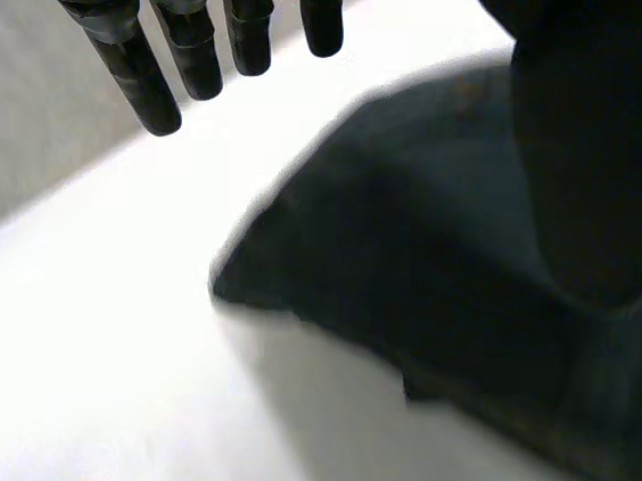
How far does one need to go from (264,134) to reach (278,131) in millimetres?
17

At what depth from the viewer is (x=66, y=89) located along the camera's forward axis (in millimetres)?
587

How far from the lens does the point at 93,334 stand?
0.31 m

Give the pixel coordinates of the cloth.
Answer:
[428,265]

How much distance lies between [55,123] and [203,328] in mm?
463

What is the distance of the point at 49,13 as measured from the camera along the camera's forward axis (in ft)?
1.80

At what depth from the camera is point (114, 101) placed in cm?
62.0

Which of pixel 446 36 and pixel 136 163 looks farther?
pixel 136 163

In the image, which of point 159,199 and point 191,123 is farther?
point 191,123

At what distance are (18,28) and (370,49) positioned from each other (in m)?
0.42

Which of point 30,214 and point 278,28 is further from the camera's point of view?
point 278,28

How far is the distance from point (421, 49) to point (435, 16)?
0.09 m

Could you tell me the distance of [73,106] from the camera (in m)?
0.60

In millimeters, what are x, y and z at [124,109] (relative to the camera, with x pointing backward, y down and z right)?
(-630, -184, -275)

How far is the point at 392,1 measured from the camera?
2.052 ft

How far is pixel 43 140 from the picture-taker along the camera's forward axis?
59.6 centimetres

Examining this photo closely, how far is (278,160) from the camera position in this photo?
1.276 feet

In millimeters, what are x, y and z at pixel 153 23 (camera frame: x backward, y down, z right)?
(-607, -296, -228)
